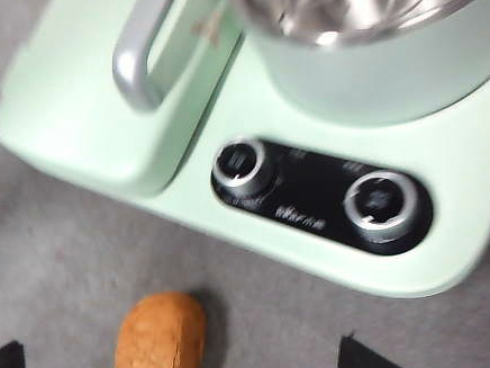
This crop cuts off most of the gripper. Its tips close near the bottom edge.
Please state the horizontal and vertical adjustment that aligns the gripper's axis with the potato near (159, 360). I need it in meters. 0.014 m left, 0.118 m down
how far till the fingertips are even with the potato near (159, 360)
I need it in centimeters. ~16.5 cm
